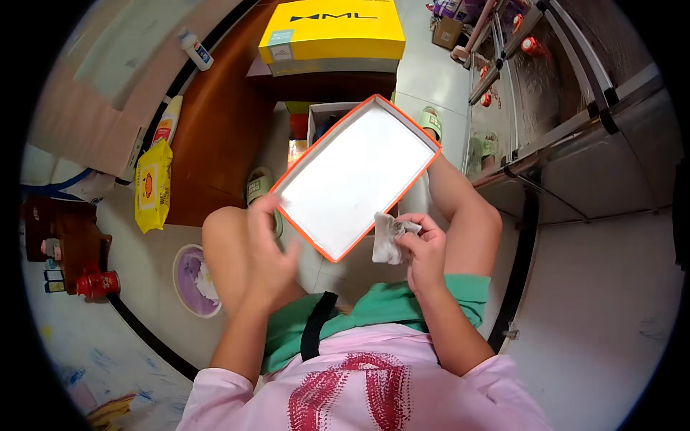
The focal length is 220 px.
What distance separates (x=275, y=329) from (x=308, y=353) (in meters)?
0.07

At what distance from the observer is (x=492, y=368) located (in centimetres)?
20.9

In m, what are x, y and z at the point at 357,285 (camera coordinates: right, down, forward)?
(0.005, 0.247, 0.758)

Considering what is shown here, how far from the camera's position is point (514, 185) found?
0.77 metres

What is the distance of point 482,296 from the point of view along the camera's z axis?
0.39 meters

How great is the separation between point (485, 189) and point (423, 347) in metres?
0.78

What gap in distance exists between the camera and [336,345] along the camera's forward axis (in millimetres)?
304

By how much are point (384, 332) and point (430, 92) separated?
994 millimetres

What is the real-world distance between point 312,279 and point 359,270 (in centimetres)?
17.6

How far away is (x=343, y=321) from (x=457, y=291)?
21.2 centimetres

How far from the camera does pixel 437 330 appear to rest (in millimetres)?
271

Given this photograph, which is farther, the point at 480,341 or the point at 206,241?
the point at 206,241

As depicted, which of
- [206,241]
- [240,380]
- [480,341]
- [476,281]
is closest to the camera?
[240,380]

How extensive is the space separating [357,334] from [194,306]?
547 millimetres

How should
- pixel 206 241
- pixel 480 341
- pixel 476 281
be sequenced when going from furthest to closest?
pixel 476 281 > pixel 206 241 > pixel 480 341

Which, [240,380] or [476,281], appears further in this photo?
[476,281]

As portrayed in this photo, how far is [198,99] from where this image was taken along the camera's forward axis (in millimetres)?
364

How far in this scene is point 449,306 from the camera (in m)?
0.27

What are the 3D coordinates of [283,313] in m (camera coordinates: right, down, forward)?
(-0.126, 0.172, 0.345)

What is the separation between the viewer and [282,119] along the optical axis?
829 millimetres

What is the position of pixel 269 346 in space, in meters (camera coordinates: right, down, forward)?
(-0.143, 0.217, 0.300)

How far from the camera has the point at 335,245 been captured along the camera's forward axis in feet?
1.22
